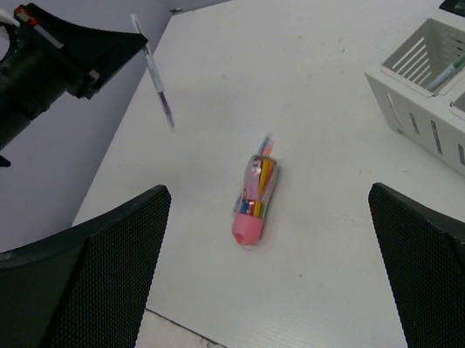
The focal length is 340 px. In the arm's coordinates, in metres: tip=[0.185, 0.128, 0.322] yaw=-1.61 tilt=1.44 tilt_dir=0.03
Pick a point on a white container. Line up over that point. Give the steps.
White container: at (442, 119)
Spot straight below the gripper: (413, 285)
Error right in the image ~ 0.076 m
Error up in the image ~ 0.123 m
Image right, in the arm's axes = (cos(yaw), sin(yaw)) = (cos(-1.61), sin(-1.61)) = (-0.039, -0.999)
Image up, in the arm's axes = (-sin(yaw), cos(yaw)) = (0.999, -0.039)
Move = error right * image right + error up * image up = 0.076 * (-0.039, -0.999) + 0.123 * (0.999, -0.039) = (0.120, -0.081) m
Goal = tip + move = (0.185, 0.128) + (0.120, -0.081) = (0.305, 0.047) m
Distance to move = sqrt(0.120**2 + (-0.081)**2) = 0.145 m
Lined up before the move (within 0.02 m)? 0.145 >= 0.02, so no
